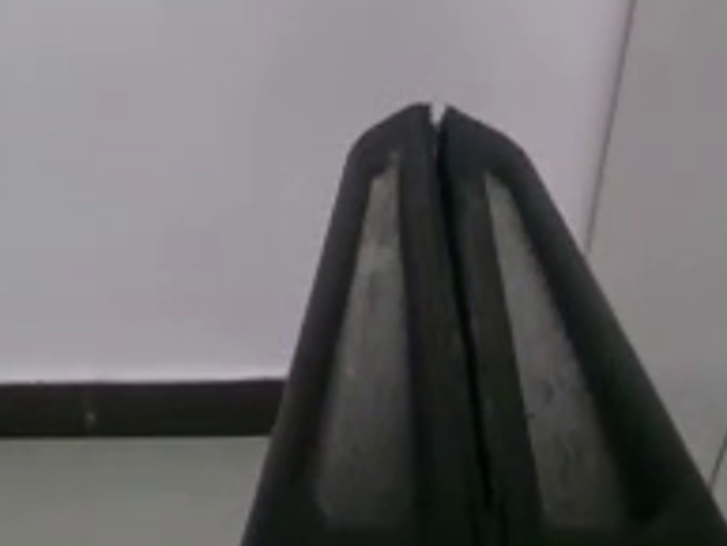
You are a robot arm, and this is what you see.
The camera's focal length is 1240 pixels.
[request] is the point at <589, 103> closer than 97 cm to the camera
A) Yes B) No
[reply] A)
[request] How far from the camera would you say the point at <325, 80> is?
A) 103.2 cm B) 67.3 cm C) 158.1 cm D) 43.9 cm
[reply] B)
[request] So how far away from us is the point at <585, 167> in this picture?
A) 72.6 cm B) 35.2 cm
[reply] A)
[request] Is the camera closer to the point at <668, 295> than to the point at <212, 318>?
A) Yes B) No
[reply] A)
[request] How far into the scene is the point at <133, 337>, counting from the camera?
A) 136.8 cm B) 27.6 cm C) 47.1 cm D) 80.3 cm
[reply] D)
